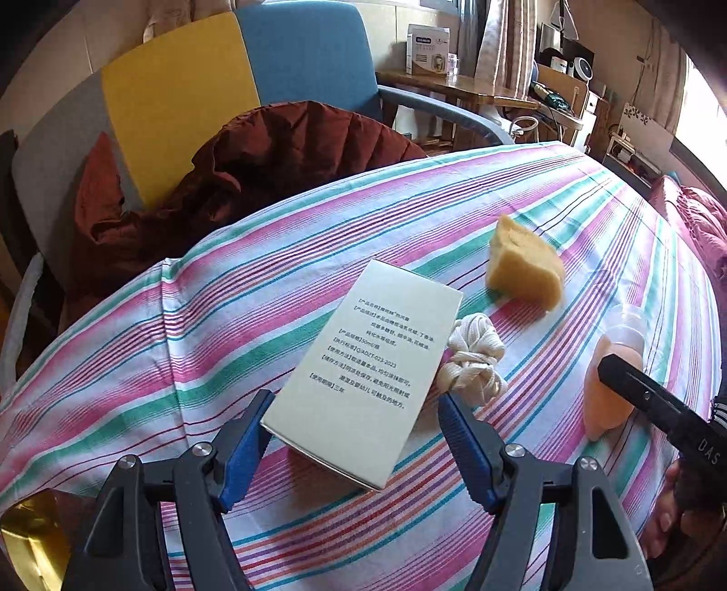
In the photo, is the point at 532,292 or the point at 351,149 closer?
the point at 532,292

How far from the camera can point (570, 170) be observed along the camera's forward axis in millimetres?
341

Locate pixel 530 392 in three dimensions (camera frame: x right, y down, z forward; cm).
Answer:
(10.7, 4.6, 14.5)

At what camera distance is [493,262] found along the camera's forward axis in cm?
18.3

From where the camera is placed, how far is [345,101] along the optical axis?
2.041ft

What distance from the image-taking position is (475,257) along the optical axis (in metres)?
0.210

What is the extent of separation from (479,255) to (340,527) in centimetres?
21.5

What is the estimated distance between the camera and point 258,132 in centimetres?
31.7

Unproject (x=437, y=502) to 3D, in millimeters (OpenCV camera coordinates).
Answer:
(40, 93, 114)

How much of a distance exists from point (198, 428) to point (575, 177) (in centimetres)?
59.6

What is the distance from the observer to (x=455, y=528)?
10.5 centimetres

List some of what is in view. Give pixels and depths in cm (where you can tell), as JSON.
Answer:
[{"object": "pale green box", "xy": [364, 364], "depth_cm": 10.4}, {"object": "maroon garment", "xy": [250, 173], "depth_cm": 35.7}, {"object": "yellow sponge", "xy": [523, 268], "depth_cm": 16.6}, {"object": "striped tablecloth", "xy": [227, 328], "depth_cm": 17.6}, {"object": "chair", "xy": [182, 91]}, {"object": "wooden desk", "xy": [455, 87], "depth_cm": 63.0}]

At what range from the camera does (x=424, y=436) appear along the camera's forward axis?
134 millimetres

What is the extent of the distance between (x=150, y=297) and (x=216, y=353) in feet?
0.343

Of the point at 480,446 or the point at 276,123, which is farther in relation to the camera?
the point at 276,123

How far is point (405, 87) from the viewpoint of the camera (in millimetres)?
755

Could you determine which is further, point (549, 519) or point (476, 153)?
point (476, 153)

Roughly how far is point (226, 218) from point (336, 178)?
180mm
